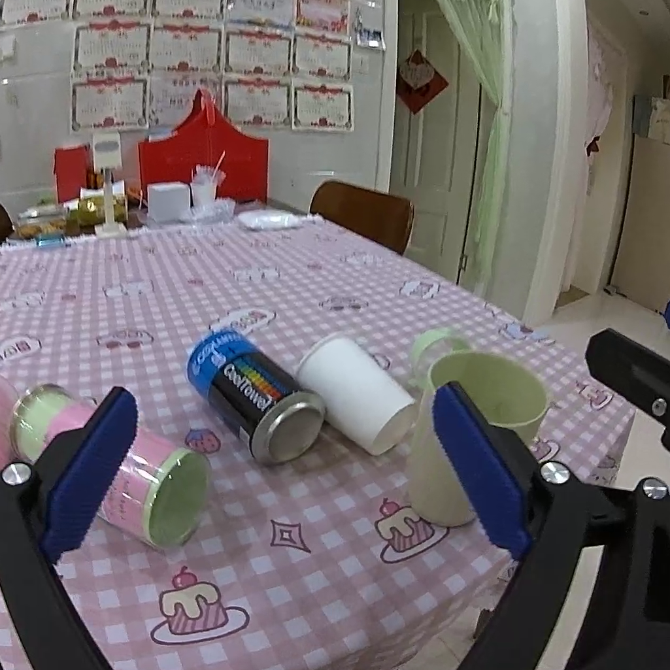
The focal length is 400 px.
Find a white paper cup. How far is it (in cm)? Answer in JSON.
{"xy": [368, 406], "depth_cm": 28.2}
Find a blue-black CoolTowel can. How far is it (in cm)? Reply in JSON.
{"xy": [259, 401], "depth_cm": 26.6}
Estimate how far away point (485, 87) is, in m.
1.82
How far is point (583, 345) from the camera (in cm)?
188.4
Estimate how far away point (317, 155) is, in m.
1.58
